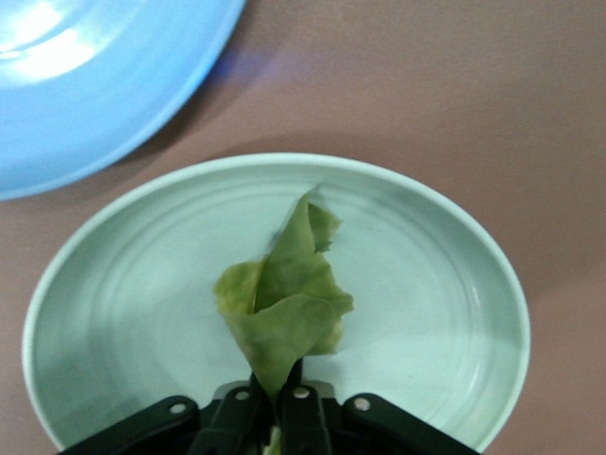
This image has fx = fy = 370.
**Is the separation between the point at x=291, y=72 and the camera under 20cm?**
Yes.

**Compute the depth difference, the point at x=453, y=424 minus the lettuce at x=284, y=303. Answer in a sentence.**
The point at x=453, y=424 sits 4.7cm further back.

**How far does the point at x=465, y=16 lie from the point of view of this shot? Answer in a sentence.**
That's 12.0cm.

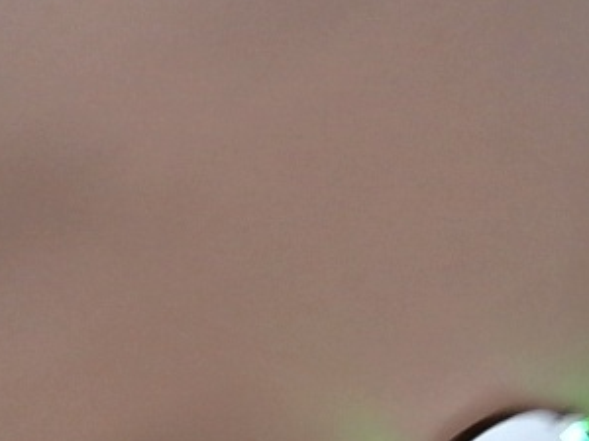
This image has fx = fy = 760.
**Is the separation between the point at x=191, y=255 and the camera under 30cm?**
No.

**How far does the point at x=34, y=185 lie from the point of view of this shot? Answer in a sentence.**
That's 34.2cm.

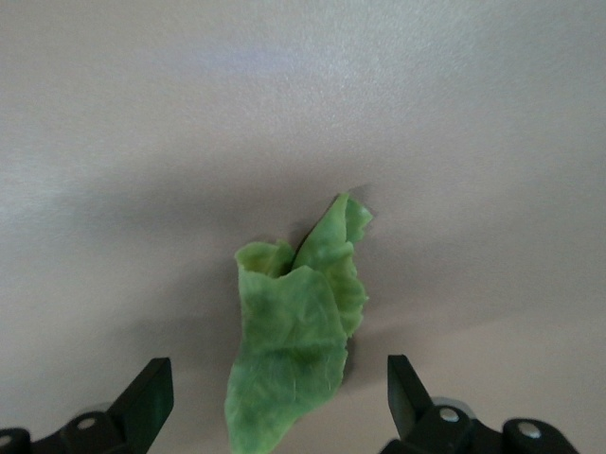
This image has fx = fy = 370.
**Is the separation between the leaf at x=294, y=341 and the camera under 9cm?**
No.

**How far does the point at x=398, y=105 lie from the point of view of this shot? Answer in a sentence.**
That's 15.2cm.

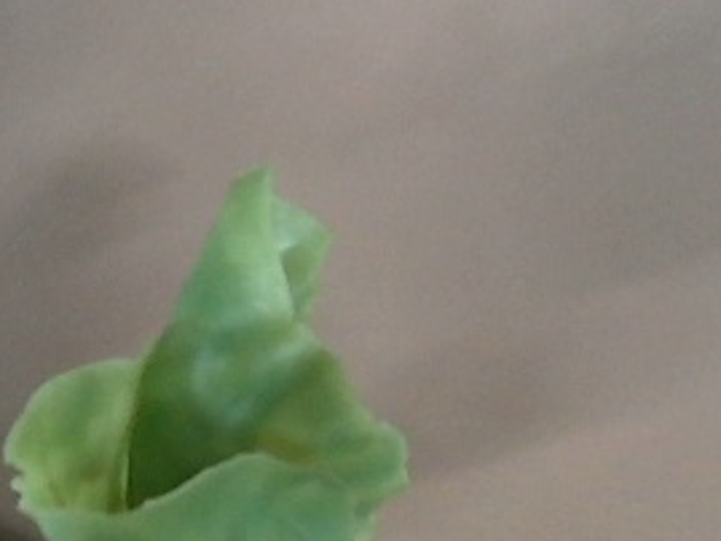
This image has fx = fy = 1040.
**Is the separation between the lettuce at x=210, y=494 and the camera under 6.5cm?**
No.

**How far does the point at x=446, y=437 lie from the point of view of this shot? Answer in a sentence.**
That's 26.3cm.

